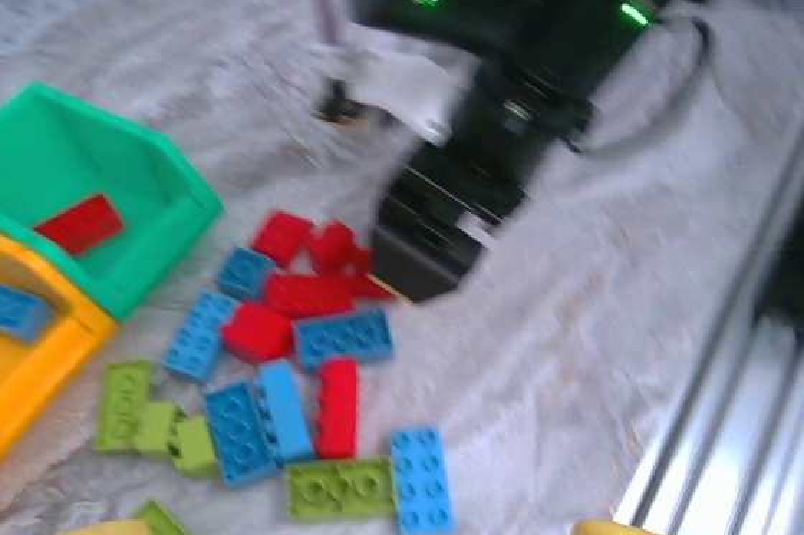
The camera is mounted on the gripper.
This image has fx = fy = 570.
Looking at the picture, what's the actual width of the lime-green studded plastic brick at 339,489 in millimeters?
33 mm.
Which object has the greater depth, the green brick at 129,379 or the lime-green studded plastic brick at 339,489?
The green brick.
